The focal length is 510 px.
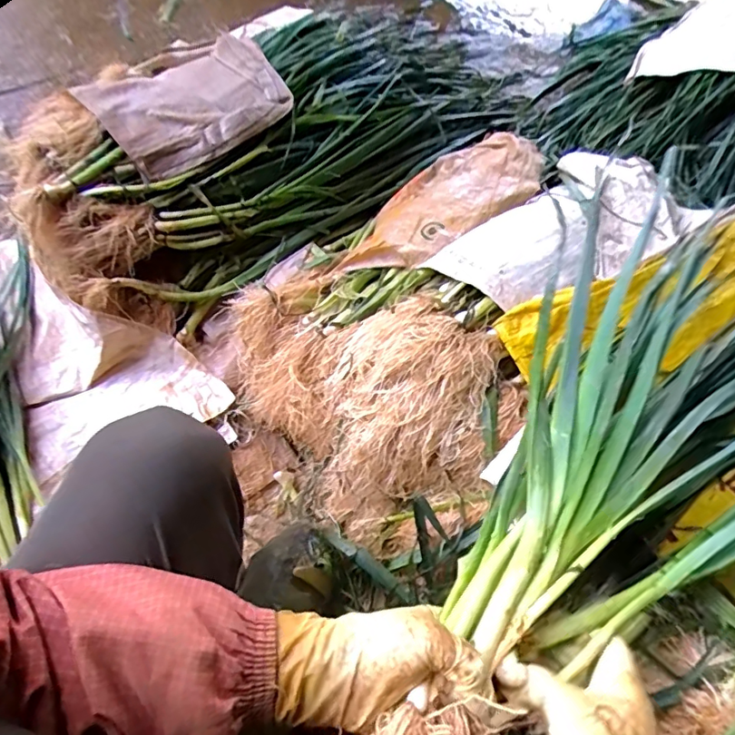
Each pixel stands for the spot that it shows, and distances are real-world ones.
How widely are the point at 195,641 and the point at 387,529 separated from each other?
0.366 meters

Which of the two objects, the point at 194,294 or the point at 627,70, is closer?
the point at 194,294

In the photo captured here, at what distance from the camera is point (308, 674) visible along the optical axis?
298 millimetres

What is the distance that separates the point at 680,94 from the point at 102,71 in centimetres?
100.2

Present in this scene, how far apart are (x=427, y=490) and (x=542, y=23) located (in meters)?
1.389

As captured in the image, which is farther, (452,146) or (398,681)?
(452,146)

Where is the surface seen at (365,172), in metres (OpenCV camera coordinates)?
(-0.004, -0.331, 0.858)

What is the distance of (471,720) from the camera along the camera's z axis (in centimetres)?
29.8

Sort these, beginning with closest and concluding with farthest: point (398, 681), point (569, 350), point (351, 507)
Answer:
1. point (398, 681)
2. point (569, 350)
3. point (351, 507)

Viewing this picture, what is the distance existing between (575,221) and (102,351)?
0.688m

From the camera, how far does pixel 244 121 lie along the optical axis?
29.67 inches

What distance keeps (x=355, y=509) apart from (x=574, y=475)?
31.6 centimetres

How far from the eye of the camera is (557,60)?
1.227m

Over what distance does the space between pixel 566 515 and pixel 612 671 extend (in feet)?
0.333

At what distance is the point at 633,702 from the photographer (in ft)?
1.012

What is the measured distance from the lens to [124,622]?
0.901 feet

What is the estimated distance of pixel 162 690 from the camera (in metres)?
0.270

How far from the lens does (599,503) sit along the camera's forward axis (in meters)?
0.390

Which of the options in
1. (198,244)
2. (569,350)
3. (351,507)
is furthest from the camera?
(198,244)

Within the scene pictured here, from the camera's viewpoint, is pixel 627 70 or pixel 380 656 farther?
pixel 627 70

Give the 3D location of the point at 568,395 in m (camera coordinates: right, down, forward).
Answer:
(0.172, 0.024, 0.433)

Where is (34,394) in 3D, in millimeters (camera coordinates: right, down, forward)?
(-492, 39, 745)

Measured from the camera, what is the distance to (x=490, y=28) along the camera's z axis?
1.336 meters
